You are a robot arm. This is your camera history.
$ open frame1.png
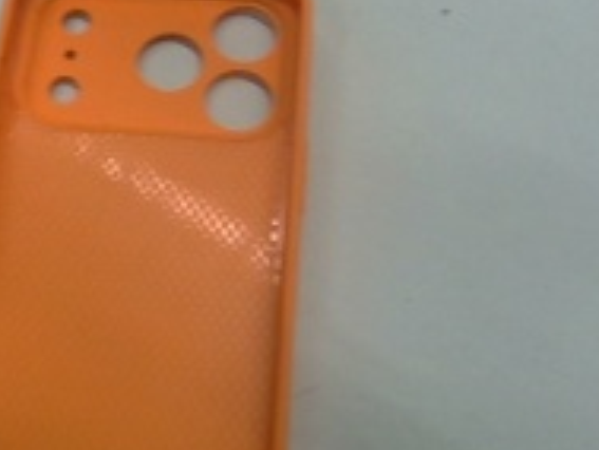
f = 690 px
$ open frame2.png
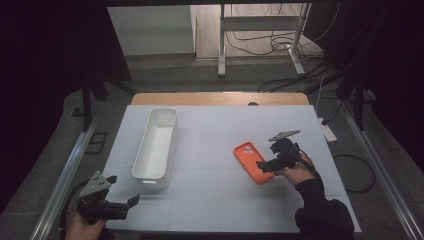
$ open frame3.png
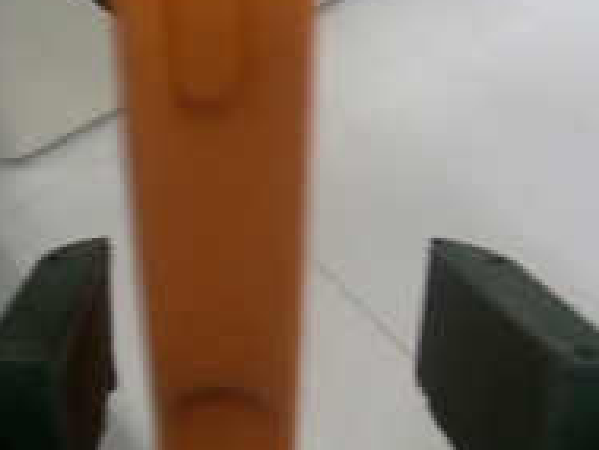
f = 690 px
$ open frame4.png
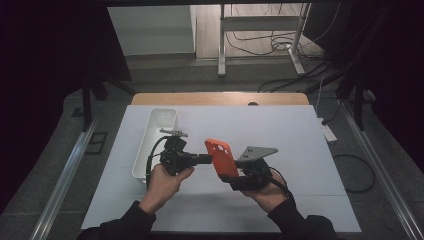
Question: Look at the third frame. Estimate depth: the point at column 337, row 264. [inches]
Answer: That's 10.1 inches.

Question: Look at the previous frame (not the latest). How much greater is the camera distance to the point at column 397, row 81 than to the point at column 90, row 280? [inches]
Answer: Depth difference is 9.1 inches.

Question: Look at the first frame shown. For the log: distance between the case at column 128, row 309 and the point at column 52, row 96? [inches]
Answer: About 2.3 inches, straight-line.

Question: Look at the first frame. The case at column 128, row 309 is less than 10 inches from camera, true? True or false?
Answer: True.

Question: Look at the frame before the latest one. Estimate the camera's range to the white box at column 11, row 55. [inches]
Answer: The depth is 9.7 inches.

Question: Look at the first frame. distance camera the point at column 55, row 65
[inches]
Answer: The depth is 6.7 inches.

